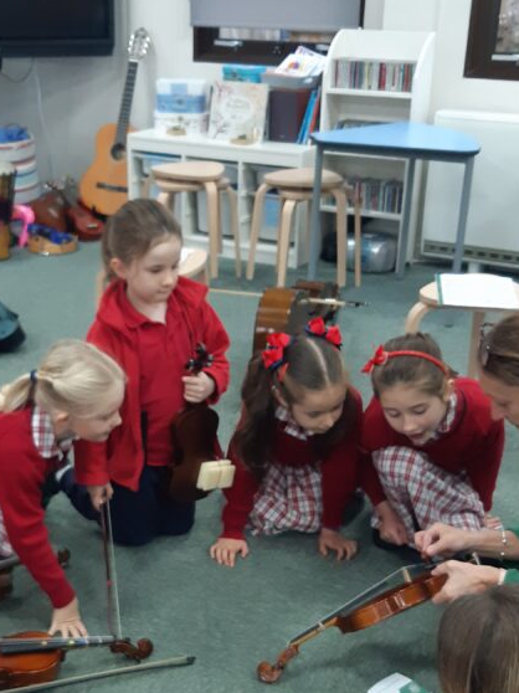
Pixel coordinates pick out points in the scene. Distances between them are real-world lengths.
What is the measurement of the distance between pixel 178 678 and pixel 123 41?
465cm

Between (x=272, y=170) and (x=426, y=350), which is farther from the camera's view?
(x=272, y=170)

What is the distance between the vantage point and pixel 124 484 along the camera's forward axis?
8.32 ft

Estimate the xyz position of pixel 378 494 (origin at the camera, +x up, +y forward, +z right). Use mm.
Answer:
(-409, 2645, 326)

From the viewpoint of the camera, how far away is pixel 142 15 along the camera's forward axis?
19.1ft

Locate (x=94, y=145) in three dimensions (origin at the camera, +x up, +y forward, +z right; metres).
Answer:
(1.26, 6.16, -1.04)

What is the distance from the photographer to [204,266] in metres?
3.81

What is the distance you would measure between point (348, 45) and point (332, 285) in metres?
1.60

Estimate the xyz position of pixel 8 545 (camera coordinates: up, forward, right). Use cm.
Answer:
(-52, 245, -66)

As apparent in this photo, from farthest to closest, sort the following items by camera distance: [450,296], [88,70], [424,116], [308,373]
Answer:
[88,70] → [424,116] → [450,296] → [308,373]

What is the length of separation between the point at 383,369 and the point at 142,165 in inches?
135

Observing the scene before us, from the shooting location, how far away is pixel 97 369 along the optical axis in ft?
6.90

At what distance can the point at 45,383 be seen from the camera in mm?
2095

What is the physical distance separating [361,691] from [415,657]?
7.4 inches

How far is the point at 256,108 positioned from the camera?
5251 mm

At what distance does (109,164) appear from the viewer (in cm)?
576

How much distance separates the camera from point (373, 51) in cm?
495

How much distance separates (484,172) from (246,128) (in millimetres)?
1271

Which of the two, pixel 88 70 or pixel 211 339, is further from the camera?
pixel 88 70

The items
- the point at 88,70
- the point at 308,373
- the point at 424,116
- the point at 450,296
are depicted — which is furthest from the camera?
the point at 88,70

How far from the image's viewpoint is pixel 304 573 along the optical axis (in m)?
2.54

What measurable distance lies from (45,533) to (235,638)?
1.71ft

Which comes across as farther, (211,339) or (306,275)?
(306,275)
